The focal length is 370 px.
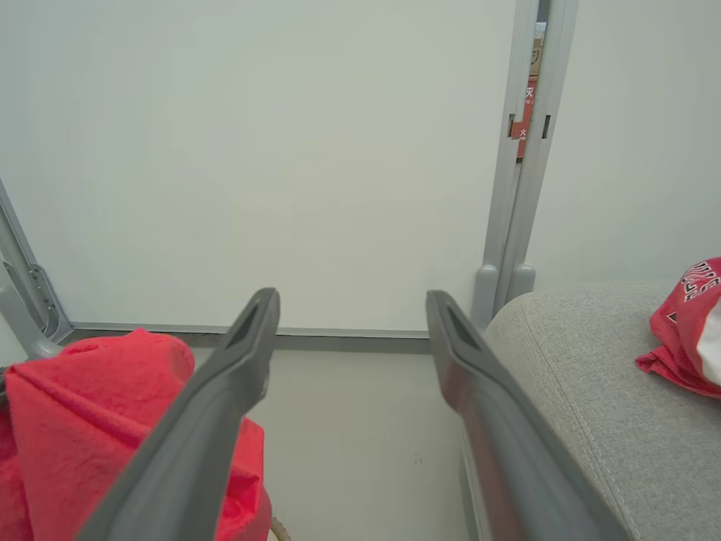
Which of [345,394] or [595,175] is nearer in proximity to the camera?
[595,175]

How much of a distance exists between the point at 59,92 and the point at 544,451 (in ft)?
2.772

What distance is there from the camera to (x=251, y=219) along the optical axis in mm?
693

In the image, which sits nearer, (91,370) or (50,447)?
(50,447)

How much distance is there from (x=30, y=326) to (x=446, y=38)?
3.059 ft

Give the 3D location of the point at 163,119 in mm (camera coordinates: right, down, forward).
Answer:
(-342, -262, 615)

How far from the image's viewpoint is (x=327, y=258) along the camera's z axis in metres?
0.723

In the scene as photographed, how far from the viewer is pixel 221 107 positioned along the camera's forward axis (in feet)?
1.979

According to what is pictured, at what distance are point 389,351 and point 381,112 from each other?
50.8 cm

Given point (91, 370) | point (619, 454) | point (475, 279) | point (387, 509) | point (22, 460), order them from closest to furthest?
point (22, 460) < point (91, 370) < point (619, 454) < point (387, 509) < point (475, 279)

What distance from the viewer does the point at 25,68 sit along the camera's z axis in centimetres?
58.0

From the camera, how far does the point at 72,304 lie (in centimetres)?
81.3

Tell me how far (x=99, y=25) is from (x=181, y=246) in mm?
393

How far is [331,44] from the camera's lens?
0.555 m

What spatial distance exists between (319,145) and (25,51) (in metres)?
0.527

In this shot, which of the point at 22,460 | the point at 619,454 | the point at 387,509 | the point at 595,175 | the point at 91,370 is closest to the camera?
the point at 22,460

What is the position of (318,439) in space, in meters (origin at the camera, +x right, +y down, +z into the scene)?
(-0.074, 0.299, 0.647)

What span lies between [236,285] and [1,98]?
546 mm

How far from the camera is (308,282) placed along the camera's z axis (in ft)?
2.464

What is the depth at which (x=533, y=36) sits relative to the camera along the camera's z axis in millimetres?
545

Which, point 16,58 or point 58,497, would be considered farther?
point 16,58

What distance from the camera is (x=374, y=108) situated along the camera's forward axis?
596 millimetres

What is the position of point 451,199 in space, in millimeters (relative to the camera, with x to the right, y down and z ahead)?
(160, -124, 658)
